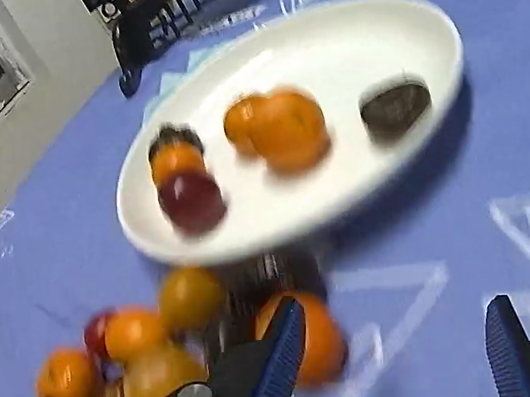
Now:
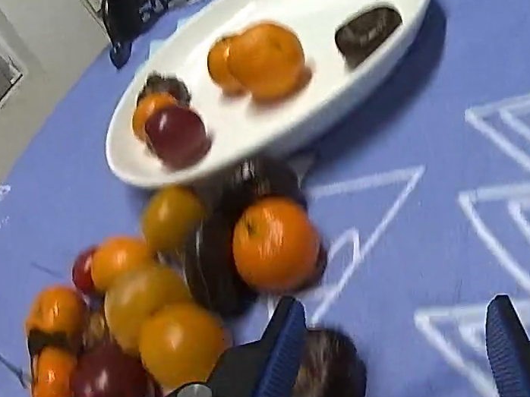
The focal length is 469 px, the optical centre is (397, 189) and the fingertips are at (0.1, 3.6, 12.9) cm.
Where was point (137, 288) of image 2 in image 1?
[157, 376]
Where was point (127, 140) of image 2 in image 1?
[138, 193]
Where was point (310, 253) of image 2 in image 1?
[331, 349]
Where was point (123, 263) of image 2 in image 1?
[138, 337]
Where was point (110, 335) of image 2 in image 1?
out of view
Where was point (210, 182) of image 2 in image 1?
[230, 269]
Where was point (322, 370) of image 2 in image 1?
out of view
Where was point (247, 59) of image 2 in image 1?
[268, 129]
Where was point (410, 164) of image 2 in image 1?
[432, 258]
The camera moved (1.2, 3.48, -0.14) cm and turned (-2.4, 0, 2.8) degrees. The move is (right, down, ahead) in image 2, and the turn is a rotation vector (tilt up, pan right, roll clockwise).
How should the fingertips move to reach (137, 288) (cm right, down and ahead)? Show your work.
Same point in image 1: (157, 376)
Lens distortion: too large to triangulate
Depth by eye ≈ 17.4 cm
Right of the camera ≈ -11.1 cm
Down from the camera ≈ 4.2 cm
Offset = (right, down, depth) − fingertips = (-11.1, 4.2, 17.4) − (0.1, 3.6, 12.9) = (-11.2, 0.6, 4.5) cm
If I closed now, would that point be between the fingertips? no
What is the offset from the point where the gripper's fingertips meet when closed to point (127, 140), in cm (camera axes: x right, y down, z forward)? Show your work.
Same point in image 1: (138, 193)
Lens distortion: too large to triangulate
Depth by eye ≈ 29.7 cm
Right of the camera ≈ -19.6 cm
Down from the camera ≈ -3.5 cm
Offset = (right, down, depth) − fingertips = (-19.6, -3.5, 29.7) − (0.1, 3.6, 12.9) = (-19.7, -7.1, 16.8) cm
If I closed now, would that point be between the fingertips? no
